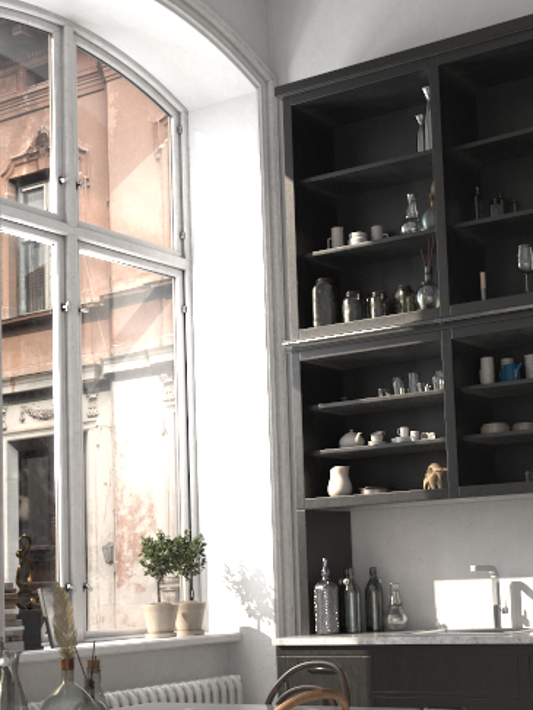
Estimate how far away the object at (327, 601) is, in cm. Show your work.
Edges: (325, 559), (327, 634)
True size ≈ 34.7 cm
Size in the image = √((327 - 325)² + (634 - 559)²) = 75 px
Focal length ≈ 1290 px
Depth = focal length · true size / size in the image = 1290 · 34.7 / 75 = 596.8 cm
